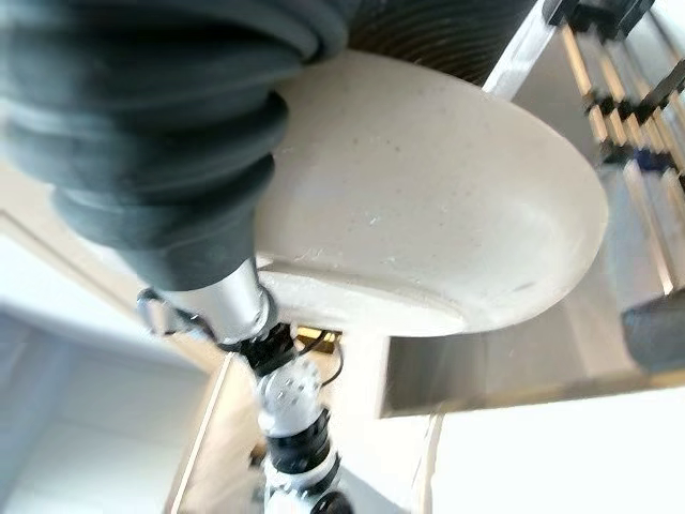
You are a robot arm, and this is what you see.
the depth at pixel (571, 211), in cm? 15.3 cm
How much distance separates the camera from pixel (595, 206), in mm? 163 mm
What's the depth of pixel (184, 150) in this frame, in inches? 2.7 in
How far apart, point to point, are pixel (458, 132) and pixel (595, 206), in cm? 9.4 cm
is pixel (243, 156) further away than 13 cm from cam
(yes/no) no
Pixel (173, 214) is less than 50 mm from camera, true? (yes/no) no
